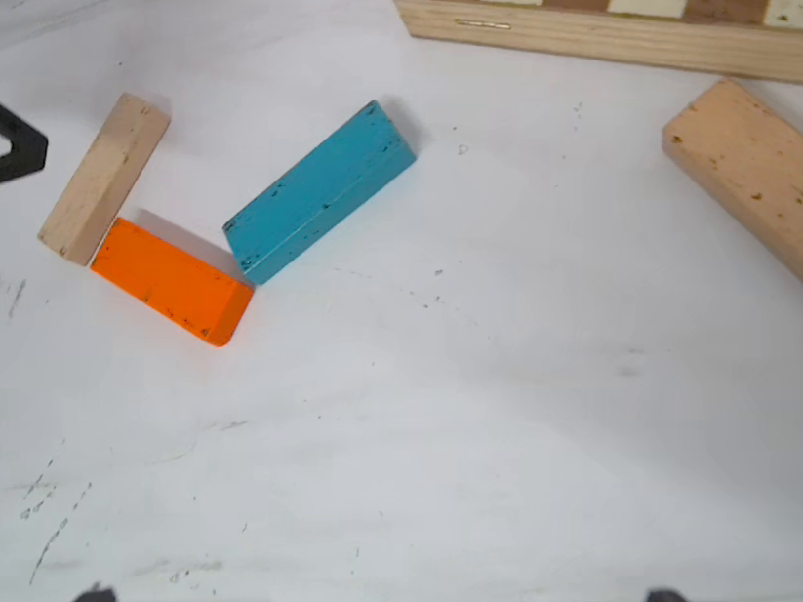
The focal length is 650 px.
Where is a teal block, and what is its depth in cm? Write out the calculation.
Position in the image: (345, 171)
Edges: (237, 258), (395, 128)
Span in the image = sqrt((395 - 237)^2 + (258 - 128)^2) = 205 px
True span ≈ 8.8 cm
Depth = focal length * true span / span in the image = 650 * 8.8 / 205 = 27.9 cm
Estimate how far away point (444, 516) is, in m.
0.23
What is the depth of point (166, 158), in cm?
35.3
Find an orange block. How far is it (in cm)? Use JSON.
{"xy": [143, 264], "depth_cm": 31.5}
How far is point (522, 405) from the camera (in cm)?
23.7
